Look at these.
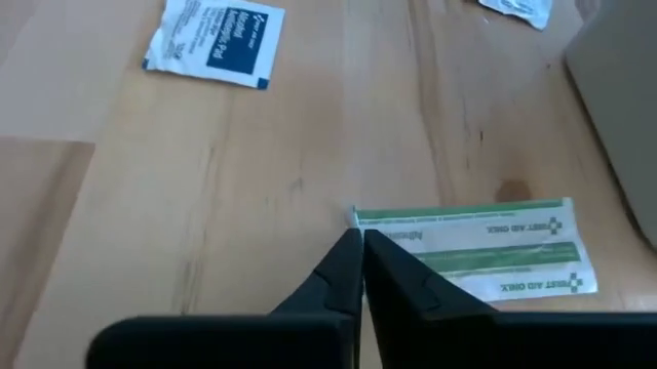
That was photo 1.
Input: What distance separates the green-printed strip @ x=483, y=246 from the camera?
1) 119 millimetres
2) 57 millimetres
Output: 1
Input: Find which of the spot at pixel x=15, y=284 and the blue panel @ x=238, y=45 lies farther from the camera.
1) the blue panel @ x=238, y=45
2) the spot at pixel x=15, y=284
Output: 1
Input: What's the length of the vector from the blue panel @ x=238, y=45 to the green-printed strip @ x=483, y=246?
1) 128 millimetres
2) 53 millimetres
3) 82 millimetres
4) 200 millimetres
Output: 1
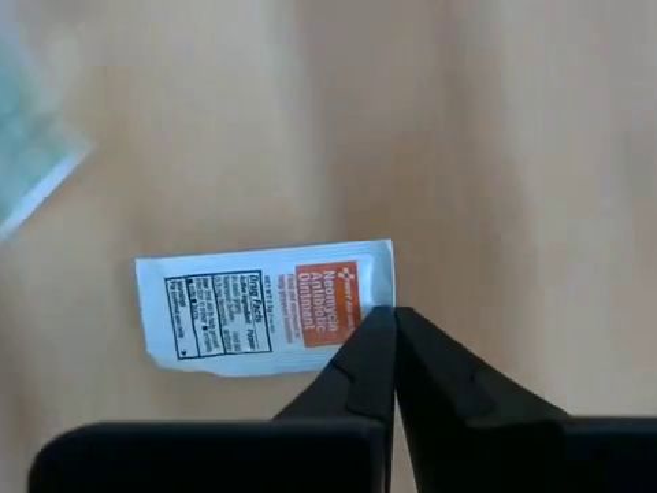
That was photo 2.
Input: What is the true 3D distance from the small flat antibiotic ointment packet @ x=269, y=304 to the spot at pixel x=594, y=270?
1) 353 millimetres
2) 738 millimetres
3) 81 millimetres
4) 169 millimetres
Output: 3
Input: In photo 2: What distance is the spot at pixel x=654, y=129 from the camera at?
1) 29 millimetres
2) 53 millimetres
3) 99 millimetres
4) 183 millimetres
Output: 3
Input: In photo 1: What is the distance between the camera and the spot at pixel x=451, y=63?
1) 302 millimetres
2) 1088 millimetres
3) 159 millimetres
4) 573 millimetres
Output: 3
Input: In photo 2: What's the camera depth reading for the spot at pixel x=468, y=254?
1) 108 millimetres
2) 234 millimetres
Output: 1
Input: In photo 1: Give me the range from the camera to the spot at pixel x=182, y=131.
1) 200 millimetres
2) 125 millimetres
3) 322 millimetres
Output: 2
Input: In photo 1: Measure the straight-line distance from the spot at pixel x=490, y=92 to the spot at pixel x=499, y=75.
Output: 13 millimetres
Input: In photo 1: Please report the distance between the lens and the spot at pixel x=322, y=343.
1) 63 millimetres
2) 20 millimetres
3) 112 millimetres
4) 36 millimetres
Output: 4
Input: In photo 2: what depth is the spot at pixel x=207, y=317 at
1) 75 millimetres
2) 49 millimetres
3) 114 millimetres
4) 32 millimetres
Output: 3
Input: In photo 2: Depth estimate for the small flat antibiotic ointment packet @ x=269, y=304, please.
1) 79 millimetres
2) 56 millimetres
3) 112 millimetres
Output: 3
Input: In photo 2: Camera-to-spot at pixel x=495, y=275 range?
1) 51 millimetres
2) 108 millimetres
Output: 2
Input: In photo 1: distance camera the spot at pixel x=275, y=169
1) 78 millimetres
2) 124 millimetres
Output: 2
